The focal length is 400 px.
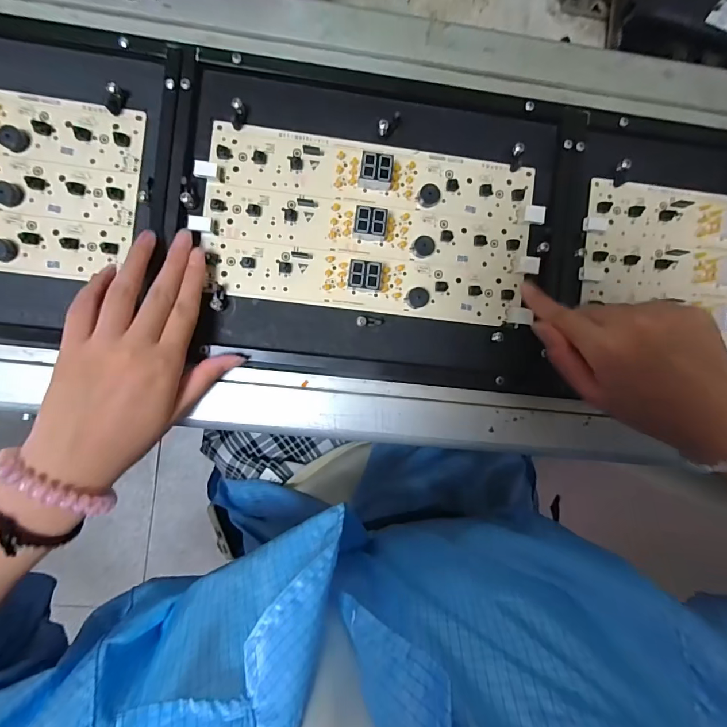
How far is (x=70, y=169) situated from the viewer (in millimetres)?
293

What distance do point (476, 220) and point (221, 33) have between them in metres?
0.24

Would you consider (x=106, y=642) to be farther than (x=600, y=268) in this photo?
No

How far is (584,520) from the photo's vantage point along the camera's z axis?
1.706ft

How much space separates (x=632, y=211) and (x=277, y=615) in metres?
0.39

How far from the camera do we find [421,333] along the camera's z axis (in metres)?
0.33

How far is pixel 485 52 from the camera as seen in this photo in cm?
30.2

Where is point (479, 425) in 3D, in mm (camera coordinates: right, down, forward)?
(93, 48, 325)

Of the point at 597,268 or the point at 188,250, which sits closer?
the point at 188,250

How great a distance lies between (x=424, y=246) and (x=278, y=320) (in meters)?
0.13

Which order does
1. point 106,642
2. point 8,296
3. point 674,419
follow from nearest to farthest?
point 674,419, point 106,642, point 8,296

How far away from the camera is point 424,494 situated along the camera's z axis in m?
0.42

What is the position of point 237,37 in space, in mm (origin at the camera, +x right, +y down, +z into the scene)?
(-94, -245, 286)

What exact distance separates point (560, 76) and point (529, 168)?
74 millimetres

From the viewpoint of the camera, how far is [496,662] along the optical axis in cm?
20.4

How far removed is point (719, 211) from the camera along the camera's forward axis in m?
0.33

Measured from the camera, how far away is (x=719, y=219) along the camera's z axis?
1.090ft

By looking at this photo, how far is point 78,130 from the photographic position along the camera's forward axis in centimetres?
28.9

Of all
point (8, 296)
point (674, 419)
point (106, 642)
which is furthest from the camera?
point (8, 296)

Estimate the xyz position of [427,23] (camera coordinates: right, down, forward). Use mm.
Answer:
(50, -262, 291)

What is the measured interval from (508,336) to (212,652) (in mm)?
285

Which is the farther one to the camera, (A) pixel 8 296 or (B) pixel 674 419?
(A) pixel 8 296

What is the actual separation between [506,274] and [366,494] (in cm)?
26.2
